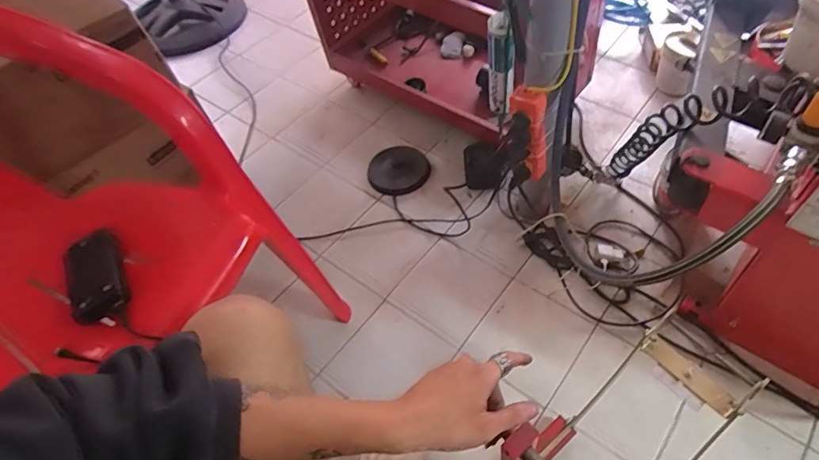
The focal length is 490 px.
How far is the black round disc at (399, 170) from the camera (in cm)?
126.3
